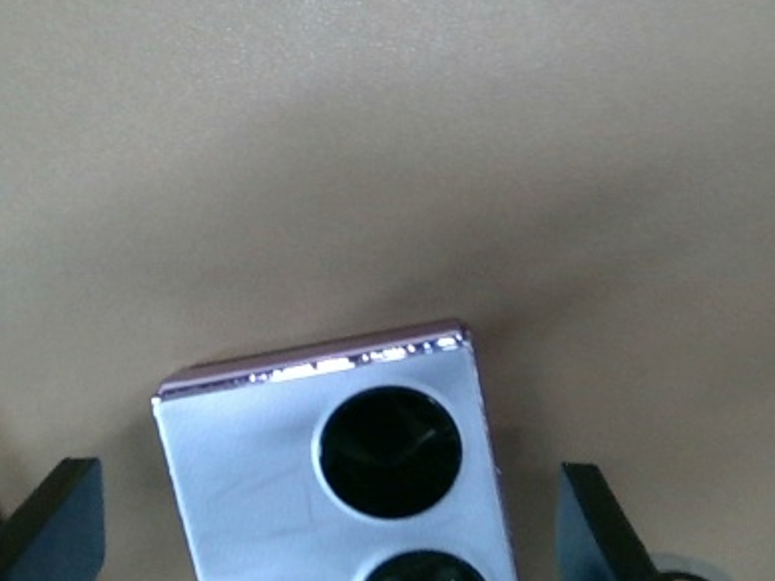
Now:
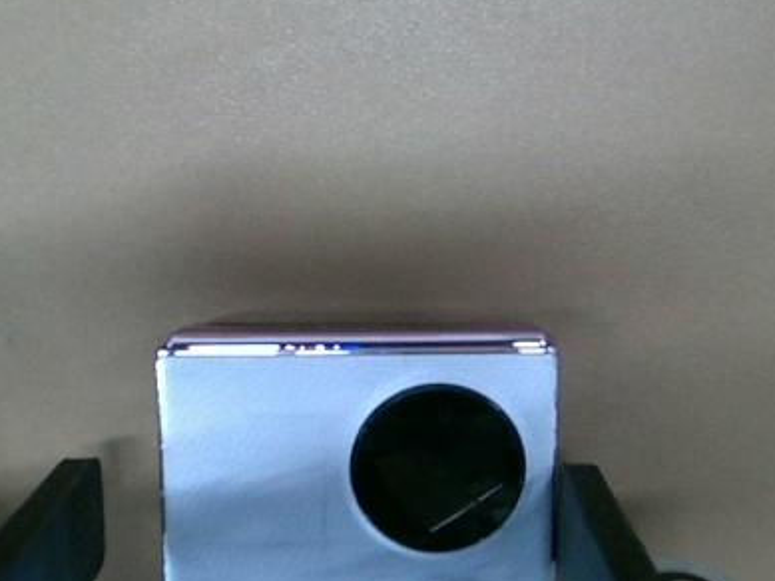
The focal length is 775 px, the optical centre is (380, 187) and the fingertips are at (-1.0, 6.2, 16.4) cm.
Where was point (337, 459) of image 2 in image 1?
[309, 458]
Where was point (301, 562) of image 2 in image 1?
[298, 543]
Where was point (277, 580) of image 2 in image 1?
[283, 560]
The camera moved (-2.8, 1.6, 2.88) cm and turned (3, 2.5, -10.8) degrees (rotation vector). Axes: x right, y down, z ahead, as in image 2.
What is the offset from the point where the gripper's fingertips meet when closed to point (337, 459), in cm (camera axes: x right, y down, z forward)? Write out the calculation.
Match in image 1: (309, 458)
Lens distortion: small
Corrected for the turn = (309, 458) rotated by (-3, -2.5, 10.8) degrees = (218, 484)
Disparity in x = 218 − 337 = -119 px
Pixels from centre = 218 − 380 = -162 px
Depth = (focal length × move right − pixels from centre × move ahead) ÷ disparity = (775 × (-2.8) − (-162) × 2.88) ÷ (-119) = (-2170 − (-466.56)) ÷ (-119) = -1703.44 ÷ (-119) = 14.3 cm
Right of the camera = (x − centre x) × depth ÷ focal length = (337 − 380) × 14.3 ÷ 775 = -0.8 cm
Down from the camera = (y − centre y) × depth ÷ focal length = (459 − 187) × 14.3 ÷ 775 = 5.0 cm
Offset = (right, down, depth) − fingertips = (-0.8, 5.0, 14.3) − (-1.0, 6.2, 16.4) = (0.2, -1.2, -2.1) cm
Between the fingers? maybe
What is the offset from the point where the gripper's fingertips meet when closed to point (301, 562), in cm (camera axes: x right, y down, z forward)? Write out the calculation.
Match in image 1: (298, 543)
Lens distortion: small
Corrected for the turn = (298, 543) rotated by (-3, -2.5, 10.8) degrees = (190, 570)
Disparity in x = 190 − 301 = -111 px
Pixels from centre = 190 − 380 = -190 px
Depth = (focal length × move right − pixels from centre × move ahead) ÷ disparity = (775 × (-2.8) − (-190) × 2.88) ÷ (-111) = (-2170 − (-547.2)) ÷ (-111) = -1622.8 ÷ (-111) = 14.6 cm
Right of the camera = (x − centre x) × depth ÷ focal length = (301 − 380) × 14.6 ÷ 775 = -1.5 cm
Down from the camera = (y − centre y) × depth ÷ focal length = (562 − 187) × 14.6 ÷ 775 = 7.1 cm
Offset = (right, down, depth) − fingertips = (-1.5, 7.1, 14.6) − (-1.0, 6.2, 16.4) = (-0.5, 0.9, -1.8) cm
Between the fingers? yes
